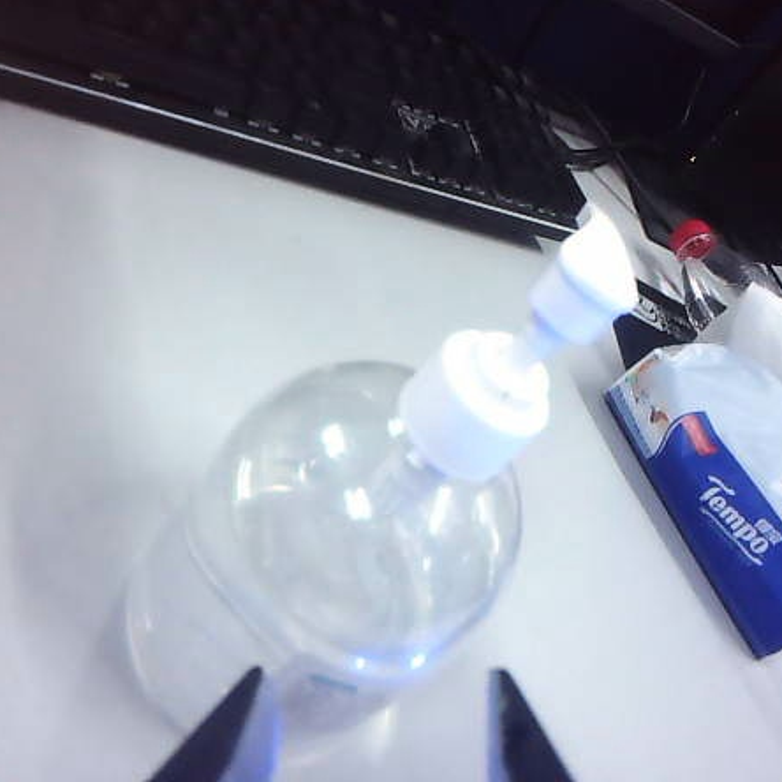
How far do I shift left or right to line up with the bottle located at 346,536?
Left: 17 millimetres.
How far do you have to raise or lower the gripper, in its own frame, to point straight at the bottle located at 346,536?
Down: 44 millimetres.
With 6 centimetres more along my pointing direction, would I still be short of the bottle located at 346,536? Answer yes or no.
Yes.
